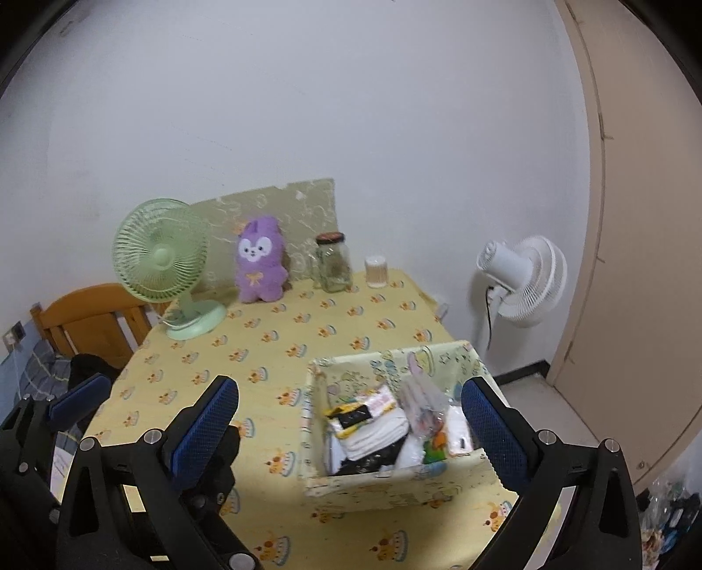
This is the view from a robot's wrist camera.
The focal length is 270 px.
Measured from the camera, the closer of the small container near (332, 276) and the yellow cartoon-print fabric bin near (334, 380) is the yellow cartoon-print fabric bin.
In reality, the small container near (332, 276) is 9.7 centimetres wide.
The longest side of the small container near (332, 276) is approximately 15.1 centimetres.
